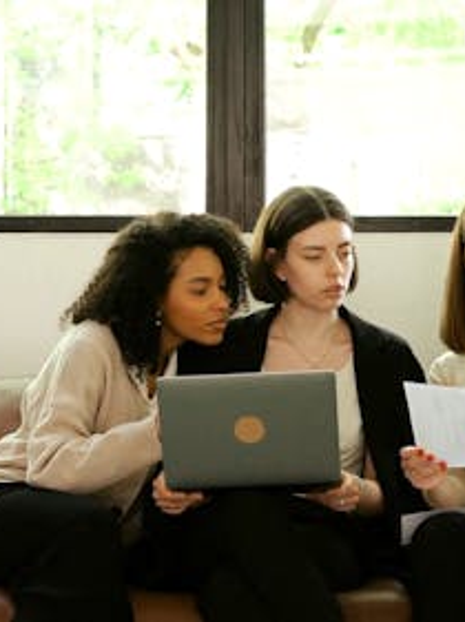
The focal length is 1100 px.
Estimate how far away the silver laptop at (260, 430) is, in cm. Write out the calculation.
Opposite edges: (159, 433), (339, 429)
Physical span ≈ 29.8 cm
Span in the image = √((339 - 159)² + (433 - 429)²) = 180 px
Depth = focal length · physical span / span in the image = 1100 · 29.8 / 180 = 182.1 cm
